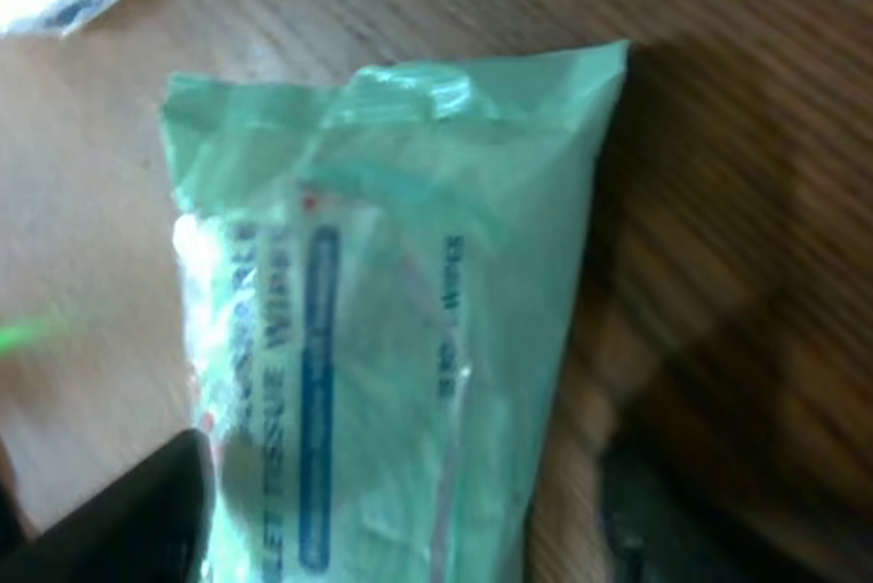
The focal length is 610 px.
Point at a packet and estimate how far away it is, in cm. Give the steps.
Position in the image: (381, 195)
Edges: (187, 339), (569, 311)
Span in the image = √((569 - 187)² + (339 - 311)²) = 383 px
Actual span ≈ 5.4 cm
Depth = focal length · actual span / span in the image = 610 · 5.4 / 383 = 8.6 cm
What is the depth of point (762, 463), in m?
0.084
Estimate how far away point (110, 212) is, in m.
0.190
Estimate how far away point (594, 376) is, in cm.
9.7
